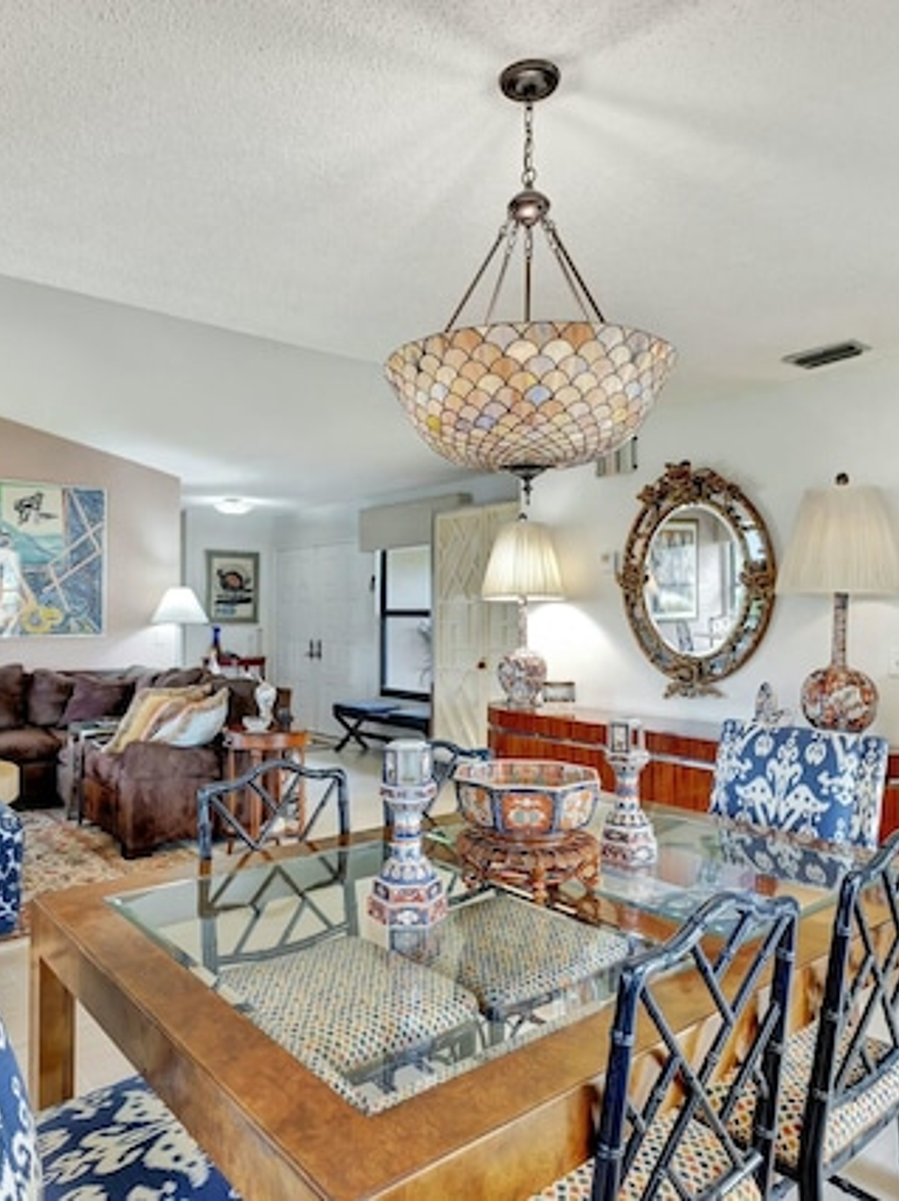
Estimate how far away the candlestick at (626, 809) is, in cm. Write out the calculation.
Edge pixels: (620, 752), (632, 869)
True size ~ 26.2 cm
Size in pixels = sqrt((632 - 620)**2 + (869 - 752)**2) = 118 px
Focal length ~ 870 px
Distance from the camera = focal length * true size / size in pixels = 870 * 26.2 / 118 = 193.2 cm
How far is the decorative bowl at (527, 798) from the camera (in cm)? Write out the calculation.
Edge pixels: (456, 794), (599, 798)
True size ~ 29.6 cm
Size in pixels = sqrt((599 - 456)**2 + (798 - 794)**2) = 143 px
Distance from the camera = focal length * true size / size in pixels = 870 * 29.6 / 143 = 180.1 cm
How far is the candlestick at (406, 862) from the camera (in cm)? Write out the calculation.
Edge pixels: (393, 740), (411, 932)
True size ~ 35.0 cm
Size in pixels = sqrt((411 - 393)**2 + (932 - 740)**2) = 193 px
Distance from the camera = focal length * true size / size in pixels = 870 * 35.0 / 193 = 157.8 cm
